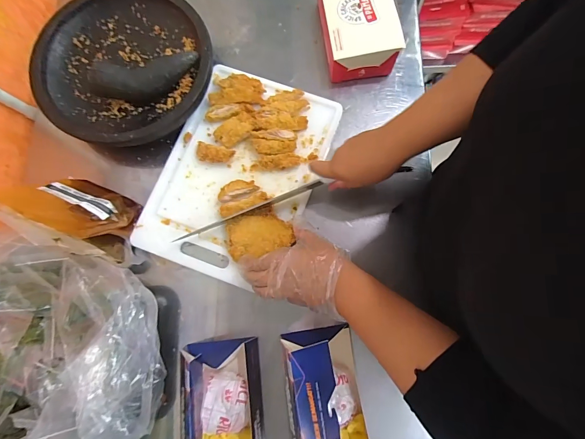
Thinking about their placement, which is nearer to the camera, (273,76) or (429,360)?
(429,360)

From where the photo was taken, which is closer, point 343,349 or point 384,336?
point 384,336

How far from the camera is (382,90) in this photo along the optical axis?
1.910 ft

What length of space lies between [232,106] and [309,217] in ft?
0.748

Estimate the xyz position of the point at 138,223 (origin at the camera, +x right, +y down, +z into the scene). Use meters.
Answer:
(-0.247, 0.005, 0.558)

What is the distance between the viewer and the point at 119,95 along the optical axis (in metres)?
0.546

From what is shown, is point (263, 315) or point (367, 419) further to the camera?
point (263, 315)

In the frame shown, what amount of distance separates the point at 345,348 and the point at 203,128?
43.6 centimetres

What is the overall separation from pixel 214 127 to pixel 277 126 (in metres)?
0.116

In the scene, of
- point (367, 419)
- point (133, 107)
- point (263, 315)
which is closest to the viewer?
point (367, 419)

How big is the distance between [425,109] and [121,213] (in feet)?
1.526

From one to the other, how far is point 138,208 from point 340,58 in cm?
41.4

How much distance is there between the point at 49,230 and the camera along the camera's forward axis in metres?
0.414

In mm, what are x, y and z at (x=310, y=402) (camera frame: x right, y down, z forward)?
(21, 195, 360)

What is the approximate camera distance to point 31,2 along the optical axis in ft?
2.253

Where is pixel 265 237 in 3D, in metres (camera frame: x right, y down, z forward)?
(-0.039, 0.027, 0.514)

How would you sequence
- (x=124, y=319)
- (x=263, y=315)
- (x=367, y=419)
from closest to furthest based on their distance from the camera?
(x=124, y=319), (x=367, y=419), (x=263, y=315)

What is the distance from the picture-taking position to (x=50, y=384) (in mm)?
477

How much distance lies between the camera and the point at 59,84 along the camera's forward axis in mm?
583

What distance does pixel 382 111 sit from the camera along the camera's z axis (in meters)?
0.572

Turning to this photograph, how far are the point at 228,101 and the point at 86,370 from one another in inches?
16.76

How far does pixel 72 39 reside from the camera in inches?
23.71

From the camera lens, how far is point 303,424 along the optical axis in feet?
1.152
